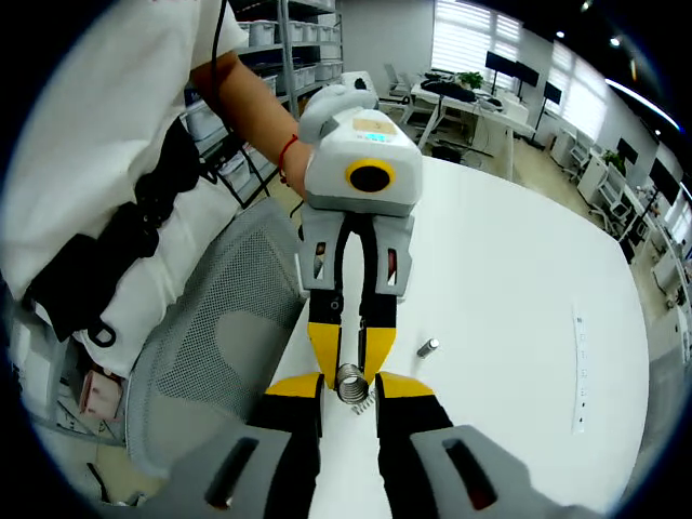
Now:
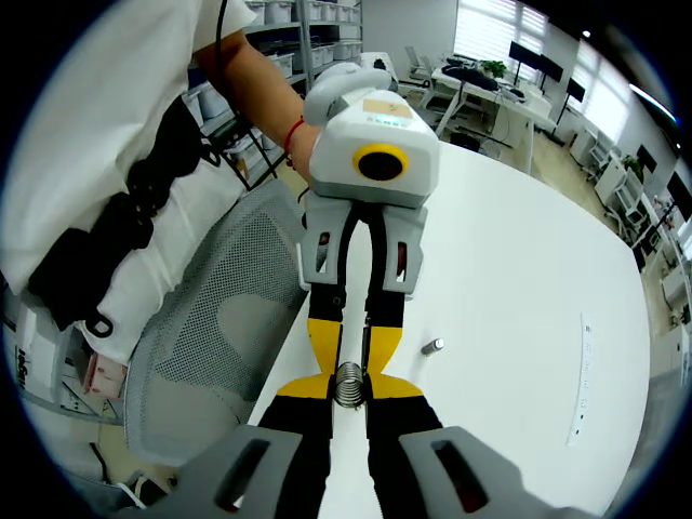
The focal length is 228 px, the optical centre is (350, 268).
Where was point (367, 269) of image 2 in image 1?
[359, 277]
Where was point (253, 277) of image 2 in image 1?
[249, 292]
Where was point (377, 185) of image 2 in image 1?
[368, 196]
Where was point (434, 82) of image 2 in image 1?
[413, 98]
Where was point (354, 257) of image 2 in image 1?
[347, 266]
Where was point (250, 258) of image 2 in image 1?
[246, 273]
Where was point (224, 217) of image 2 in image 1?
[222, 233]
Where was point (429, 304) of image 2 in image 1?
[421, 308]
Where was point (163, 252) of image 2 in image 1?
[167, 263]
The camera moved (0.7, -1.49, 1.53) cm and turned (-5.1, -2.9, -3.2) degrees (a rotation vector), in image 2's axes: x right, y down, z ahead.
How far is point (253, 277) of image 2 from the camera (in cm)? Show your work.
Same point in image 1: (249, 292)
Lens distortion: too large to triangulate
Depth ≈ 32.4 cm
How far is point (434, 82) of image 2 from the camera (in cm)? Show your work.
Same point in image 1: (413, 98)
Lens distortion: too large to triangulate
Depth ≈ 143.6 cm
